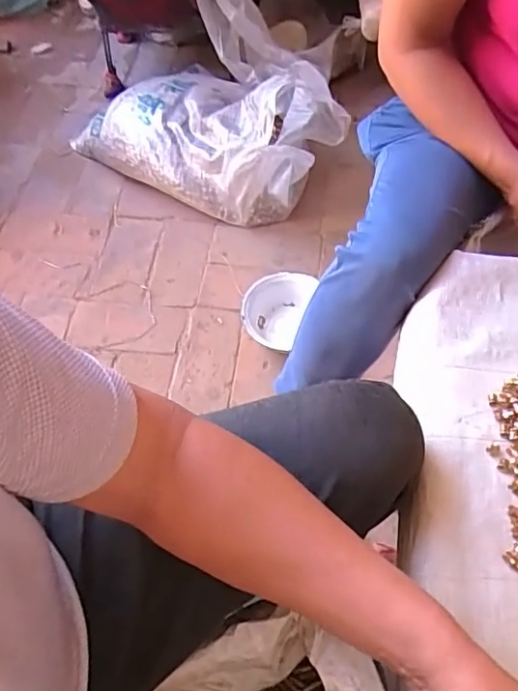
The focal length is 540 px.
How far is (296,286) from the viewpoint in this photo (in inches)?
41.71

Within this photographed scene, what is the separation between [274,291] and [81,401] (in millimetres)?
789

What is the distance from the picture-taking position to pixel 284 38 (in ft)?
4.416

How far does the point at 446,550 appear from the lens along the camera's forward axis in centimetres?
46.6

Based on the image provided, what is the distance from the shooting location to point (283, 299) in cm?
107.7

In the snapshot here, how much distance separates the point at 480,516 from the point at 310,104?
914mm

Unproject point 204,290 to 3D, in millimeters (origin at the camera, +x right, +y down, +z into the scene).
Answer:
(-109, -110, 1119)

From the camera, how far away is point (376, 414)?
42.7 centimetres

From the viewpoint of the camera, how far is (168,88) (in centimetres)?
118.8

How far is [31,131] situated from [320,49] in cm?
70.5

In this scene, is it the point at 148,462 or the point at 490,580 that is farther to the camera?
the point at 490,580

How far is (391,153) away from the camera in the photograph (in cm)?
69.4

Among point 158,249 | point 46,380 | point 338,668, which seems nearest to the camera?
point 46,380

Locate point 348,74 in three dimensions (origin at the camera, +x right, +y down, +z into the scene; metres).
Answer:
(0.239, -0.711, 1.456)

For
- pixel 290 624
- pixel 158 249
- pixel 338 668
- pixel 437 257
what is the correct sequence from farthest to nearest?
pixel 158 249, pixel 437 257, pixel 290 624, pixel 338 668

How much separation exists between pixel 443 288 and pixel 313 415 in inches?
10.32

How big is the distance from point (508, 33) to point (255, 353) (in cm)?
63.9

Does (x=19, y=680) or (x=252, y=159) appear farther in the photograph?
(x=252, y=159)

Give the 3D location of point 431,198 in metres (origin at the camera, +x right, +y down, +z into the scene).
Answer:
(0.190, -0.160, 0.590)

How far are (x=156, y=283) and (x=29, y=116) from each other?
1.934ft

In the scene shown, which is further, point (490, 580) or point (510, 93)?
point (510, 93)

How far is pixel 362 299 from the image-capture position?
612mm

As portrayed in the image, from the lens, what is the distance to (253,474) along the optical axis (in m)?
0.373
